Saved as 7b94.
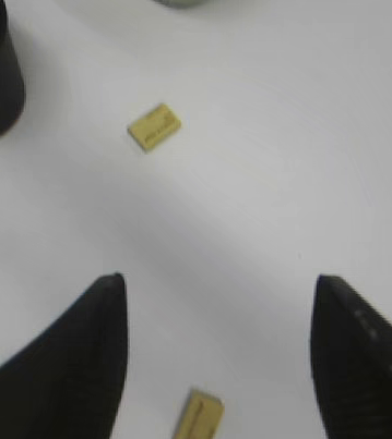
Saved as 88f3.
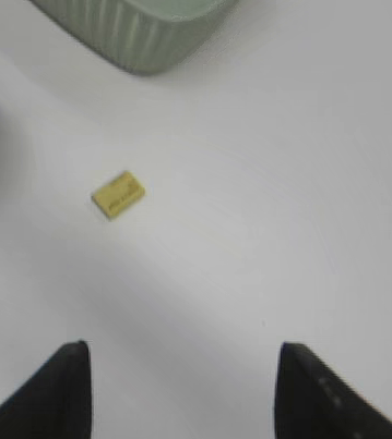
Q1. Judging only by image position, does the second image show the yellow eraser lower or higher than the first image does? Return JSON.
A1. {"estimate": "lower"}

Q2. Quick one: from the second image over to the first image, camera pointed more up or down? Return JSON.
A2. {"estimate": "down"}

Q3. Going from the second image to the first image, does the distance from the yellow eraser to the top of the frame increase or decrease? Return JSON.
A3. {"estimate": "decrease"}

